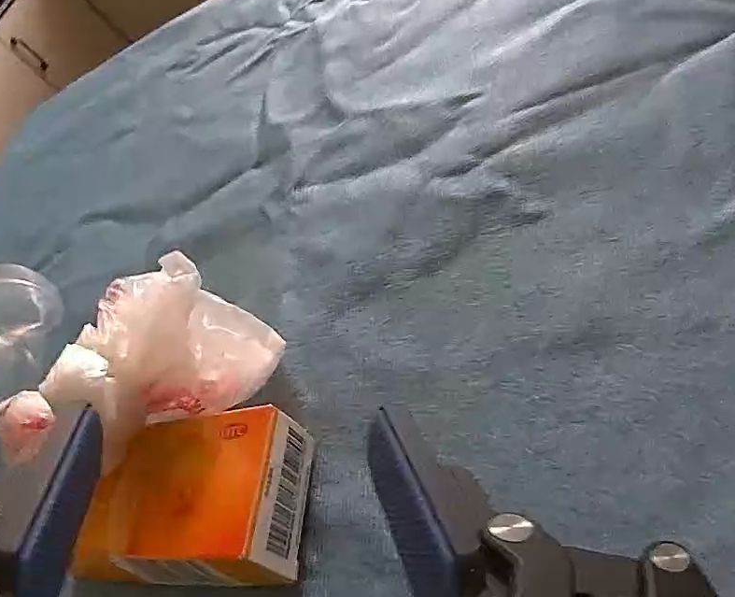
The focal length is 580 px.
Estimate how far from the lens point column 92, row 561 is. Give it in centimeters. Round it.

~16 centimeters

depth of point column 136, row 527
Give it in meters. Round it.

~0.15 meters

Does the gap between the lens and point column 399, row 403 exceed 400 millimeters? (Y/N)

N

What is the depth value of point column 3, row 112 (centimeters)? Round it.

~108 centimeters

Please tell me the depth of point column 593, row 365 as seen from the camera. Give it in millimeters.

~147 millimeters

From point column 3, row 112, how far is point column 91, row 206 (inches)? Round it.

~43 inches

